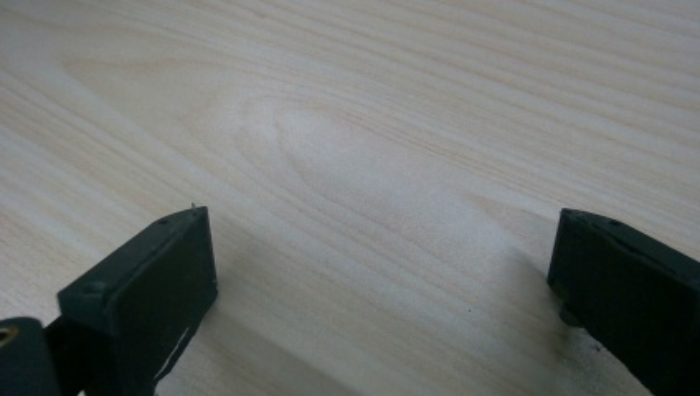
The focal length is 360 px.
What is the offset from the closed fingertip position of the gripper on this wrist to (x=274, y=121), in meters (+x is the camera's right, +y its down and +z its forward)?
(-0.034, -0.035, 0.010)

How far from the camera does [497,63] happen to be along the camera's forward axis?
0.446 feet

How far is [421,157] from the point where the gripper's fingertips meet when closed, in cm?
2.6

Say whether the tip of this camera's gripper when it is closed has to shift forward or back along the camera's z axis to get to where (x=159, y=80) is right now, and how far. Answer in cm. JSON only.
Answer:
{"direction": "forward", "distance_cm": 1.9}

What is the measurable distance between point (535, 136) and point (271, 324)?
0.103m

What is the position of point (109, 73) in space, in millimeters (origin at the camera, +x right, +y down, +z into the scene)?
(-89, -47, 133)

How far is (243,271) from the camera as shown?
3.88 inches

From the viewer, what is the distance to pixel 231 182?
0.366 feet

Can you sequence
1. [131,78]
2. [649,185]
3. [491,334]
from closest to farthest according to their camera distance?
1. [491,334]
2. [649,185]
3. [131,78]

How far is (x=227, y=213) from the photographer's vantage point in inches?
4.20

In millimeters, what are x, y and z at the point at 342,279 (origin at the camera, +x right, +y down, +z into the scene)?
(-2, 22, 98)

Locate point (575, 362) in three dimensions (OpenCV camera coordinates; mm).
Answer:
(56, 40, 88)

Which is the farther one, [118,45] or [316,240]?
[118,45]

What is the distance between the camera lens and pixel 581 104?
0.126 m

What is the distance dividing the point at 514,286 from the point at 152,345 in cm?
8.6

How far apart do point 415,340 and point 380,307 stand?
12 mm

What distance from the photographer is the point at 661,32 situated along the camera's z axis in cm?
14.4

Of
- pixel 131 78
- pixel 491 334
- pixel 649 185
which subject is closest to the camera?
pixel 491 334

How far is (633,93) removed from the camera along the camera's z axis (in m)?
0.129

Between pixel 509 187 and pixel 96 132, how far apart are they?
0.449ft

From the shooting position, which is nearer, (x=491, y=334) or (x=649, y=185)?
(x=491, y=334)

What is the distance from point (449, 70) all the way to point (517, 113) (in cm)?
2.9

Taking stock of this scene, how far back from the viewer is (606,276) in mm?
69

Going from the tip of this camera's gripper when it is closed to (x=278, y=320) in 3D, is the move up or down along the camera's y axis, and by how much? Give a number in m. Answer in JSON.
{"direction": "down", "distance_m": 0.023}

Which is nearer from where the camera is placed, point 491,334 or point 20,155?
point 491,334

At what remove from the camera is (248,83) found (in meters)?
0.131

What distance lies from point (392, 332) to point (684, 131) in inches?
4.79
